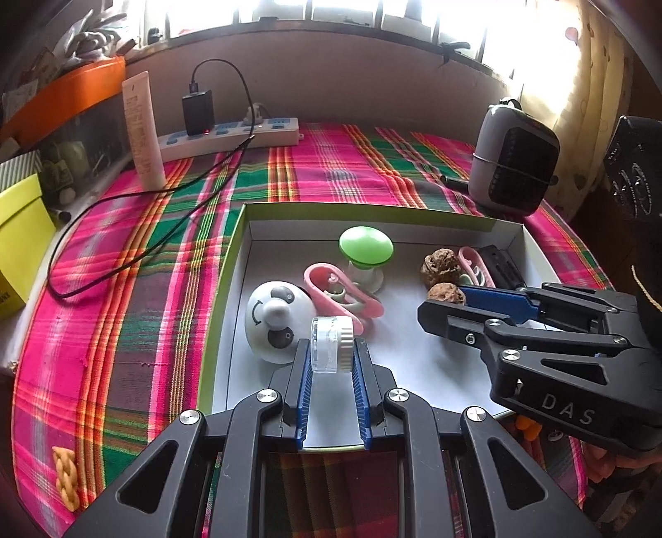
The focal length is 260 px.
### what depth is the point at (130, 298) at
The camera is 14.7 centimeters from the point at (130, 298).

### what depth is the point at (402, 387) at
The camera is 12.7 centimeters from the point at (402, 387).

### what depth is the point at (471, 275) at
The camera is 16.1 centimeters from the point at (471, 275).

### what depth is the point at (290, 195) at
The camera is 23.3 centimeters from the point at (290, 195).

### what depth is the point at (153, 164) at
The camera is 21.6 centimeters from the point at (153, 164).

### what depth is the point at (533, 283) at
The camera is 17.2 centimeters from the point at (533, 283).

